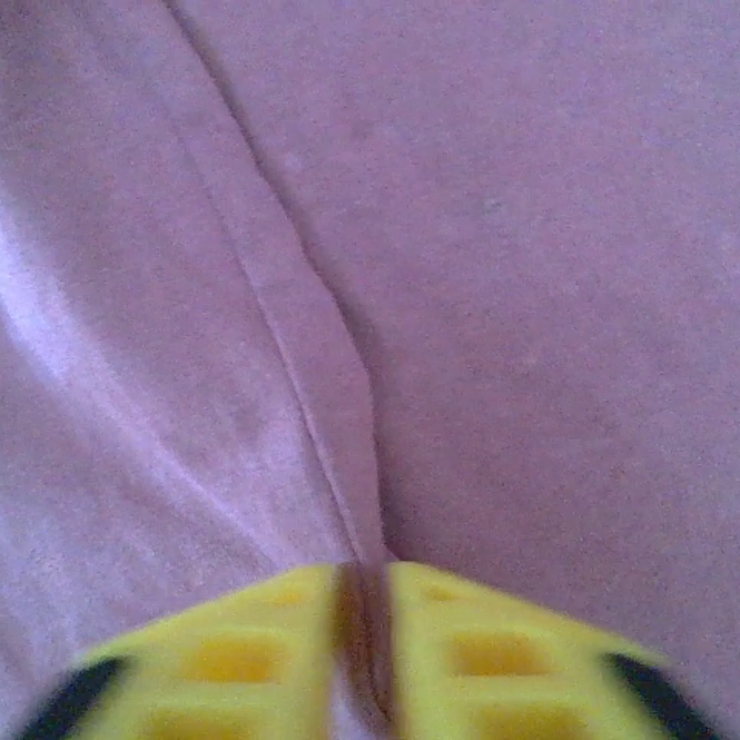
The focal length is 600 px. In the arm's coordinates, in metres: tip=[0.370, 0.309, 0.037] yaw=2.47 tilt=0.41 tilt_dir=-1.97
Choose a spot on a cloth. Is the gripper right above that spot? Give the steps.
Cloth: at (252, 292)
Going straight down, the gripper lands at: (367, 582)
Error right in the image ≈ -0.020 m
Error up in the image ≈ 0.046 m
Image right, in the arm's axes = (cos(yaw), sin(yaw)) = (cos(2.47), sin(2.47)) = (-0.783, 0.622)
Image up, in the arm's axes = (-sin(yaw), cos(yaw)) = (-0.622, -0.783)
Move = error right × image right + error up × image up = -0.020 × (-0.783, 0.622) + 0.046 × (-0.622, -0.783) = (-0.013, -0.048) m
Target = tip + move = (0.370, 0.309) + (-0.013, -0.048) = (0.357, 0.261) m
Length of the move = √((-0.013)² + (-0.048)²) = 0.050 m
Lined up (within 0.02 m)? 0.050 ≥ 0.02, so no
